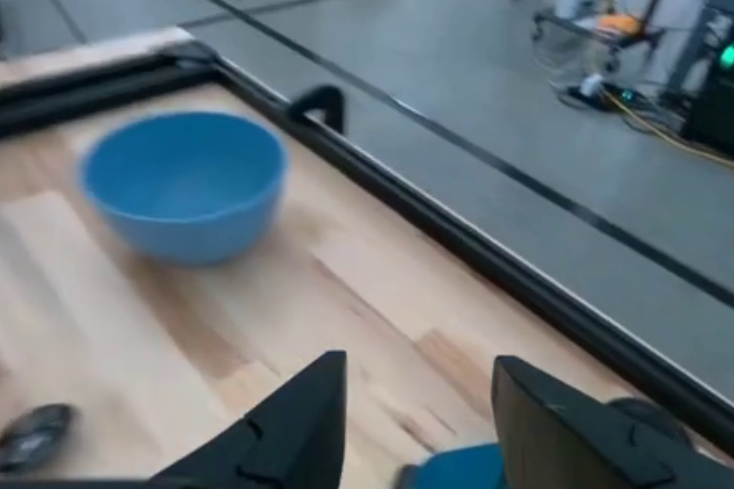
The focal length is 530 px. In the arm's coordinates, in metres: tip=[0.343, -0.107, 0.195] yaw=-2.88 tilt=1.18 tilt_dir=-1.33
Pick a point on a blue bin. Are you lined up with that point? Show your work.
Blue bin: at (185, 170)
Where the gripper would land if lowered straight down: below the picture
Error right in the picture ≈ -0.164 m
Error up in the picture ≈ 0.337 m
Picture right, in the arm's axes = (cos(yaw), sin(yaw)) = (cos(-2.88), sin(-2.88)) = (-0.966, -0.259)
Picture up, in the arm's axes = (-sin(yaw), cos(yaw)) = (0.259, -0.966)
Move = error right × picture right + error up × picture up = -0.164 × (-0.966, -0.259) + 0.337 × (0.259, -0.966) = (0.246, -0.283) m
New position = tip + move = (0.343, -0.107) + (0.246, -0.283) = (0.589, -0.390) m
Length of the move = √(0.246² + (-0.283)²) = 0.375 m
Lined up (within 0.02 m)? 0.375 ≥ 0.02, so no
